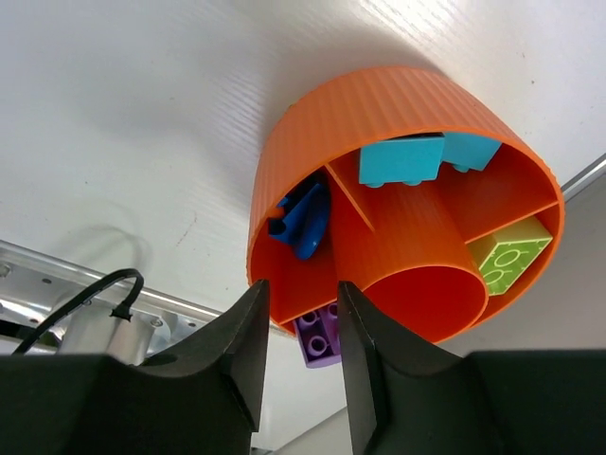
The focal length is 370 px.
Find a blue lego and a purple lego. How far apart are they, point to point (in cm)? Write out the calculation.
Blue lego: at (303, 218), depth ≈ 21.8 cm
Purple lego: at (321, 334), depth ≈ 20.0 cm
Gap in the image plane ≈ 6.3 cm
Depth gap = 21.8 − 20.0 = 1.8 cm
Total distance = √(gap in the image plane² + depth gap²) = √(6.3² + 1.8²) = 6.6 cm
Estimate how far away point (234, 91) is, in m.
0.210
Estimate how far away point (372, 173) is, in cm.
15.0
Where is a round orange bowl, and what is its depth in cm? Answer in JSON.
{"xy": [379, 108], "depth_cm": 15.0}
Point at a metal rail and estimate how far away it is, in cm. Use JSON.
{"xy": [57, 275], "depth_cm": 28.7}
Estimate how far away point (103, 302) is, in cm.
30.0
